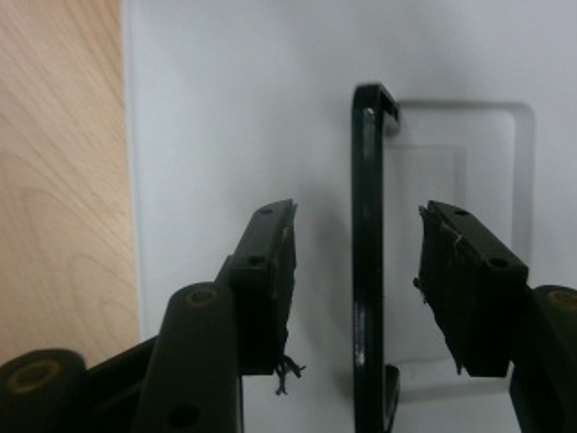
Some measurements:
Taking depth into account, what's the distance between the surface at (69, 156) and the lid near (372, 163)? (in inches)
4.9 inches

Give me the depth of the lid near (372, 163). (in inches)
3.3 inches

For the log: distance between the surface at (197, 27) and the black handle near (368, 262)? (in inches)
4.7 inches

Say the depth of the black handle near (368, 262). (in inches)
3.4 inches

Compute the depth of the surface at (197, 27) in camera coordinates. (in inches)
6.1 inches

